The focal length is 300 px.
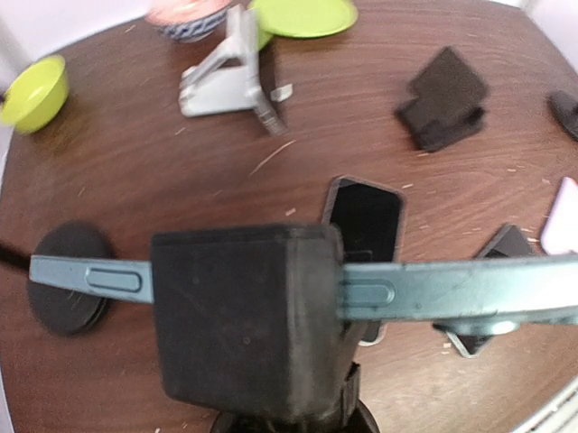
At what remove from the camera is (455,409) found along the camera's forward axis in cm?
22.1

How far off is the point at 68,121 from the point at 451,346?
20.27 inches

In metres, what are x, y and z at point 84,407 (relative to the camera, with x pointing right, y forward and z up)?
(-0.201, 0.203, -0.172)

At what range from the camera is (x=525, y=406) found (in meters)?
0.22

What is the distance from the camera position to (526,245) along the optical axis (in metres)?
0.27

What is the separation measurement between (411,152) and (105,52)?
0.46 m

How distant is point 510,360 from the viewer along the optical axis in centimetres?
23.7

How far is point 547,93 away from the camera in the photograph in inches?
14.93

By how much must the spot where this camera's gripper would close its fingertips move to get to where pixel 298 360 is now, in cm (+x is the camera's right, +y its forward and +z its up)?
(-0.1, -4.5, 3.0)

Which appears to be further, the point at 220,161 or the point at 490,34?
the point at 490,34

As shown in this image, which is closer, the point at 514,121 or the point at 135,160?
the point at 135,160

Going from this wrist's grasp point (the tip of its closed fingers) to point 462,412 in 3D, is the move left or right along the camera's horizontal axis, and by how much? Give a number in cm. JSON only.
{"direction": "right", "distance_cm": 15.5}

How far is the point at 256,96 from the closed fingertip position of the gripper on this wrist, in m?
0.21

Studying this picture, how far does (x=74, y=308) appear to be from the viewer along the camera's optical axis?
0.715ft

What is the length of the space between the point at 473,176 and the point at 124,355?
404mm

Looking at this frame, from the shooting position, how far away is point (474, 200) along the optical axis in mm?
294

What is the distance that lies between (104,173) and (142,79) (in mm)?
142

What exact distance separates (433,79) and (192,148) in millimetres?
259

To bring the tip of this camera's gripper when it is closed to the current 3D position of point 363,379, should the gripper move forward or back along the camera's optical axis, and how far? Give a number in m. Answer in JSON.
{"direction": "forward", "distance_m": 0.138}

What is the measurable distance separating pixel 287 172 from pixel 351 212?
0.07m

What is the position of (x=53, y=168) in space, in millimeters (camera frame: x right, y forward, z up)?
(-296, 284, 70)

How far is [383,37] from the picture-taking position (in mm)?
379

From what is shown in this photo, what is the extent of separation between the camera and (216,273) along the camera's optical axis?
2.12 inches

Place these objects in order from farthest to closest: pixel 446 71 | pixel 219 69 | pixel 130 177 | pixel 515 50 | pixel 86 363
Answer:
pixel 515 50, pixel 219 69, pixel 130 177, pixel 446 71, pixel 86 363

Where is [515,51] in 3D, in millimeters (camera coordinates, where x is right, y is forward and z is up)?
(418, 412, 334)

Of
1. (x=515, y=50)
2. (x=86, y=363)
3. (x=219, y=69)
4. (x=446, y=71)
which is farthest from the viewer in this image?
(x=515, y=50)

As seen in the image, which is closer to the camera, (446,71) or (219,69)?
(446,71)
